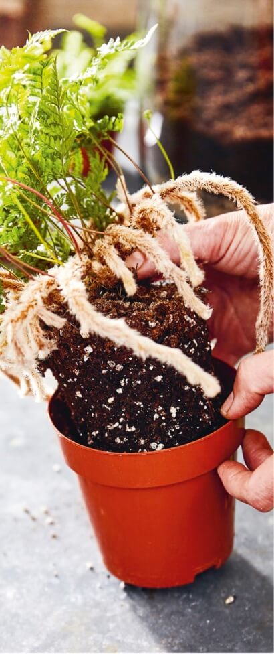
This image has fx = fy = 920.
### The plant pot rim at column 129, row 454 vs pixel column 88, row 562: is the first one nearer the camera? Format: JSON
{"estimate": true}

### What's the distance to pixel column 18, row 170 from the camera position in cm? Roughly is fine. Format: JSON
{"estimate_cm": 49}

### Is the separation between the orange plastic plant pot at column 158, row 505 and the camera under 22 centimetres? Format: JSON
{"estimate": false}

### Let me know the depth of pixel column 183, row 308. Give it in cm. Roughly is fine. Format: JSON
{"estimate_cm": 50}

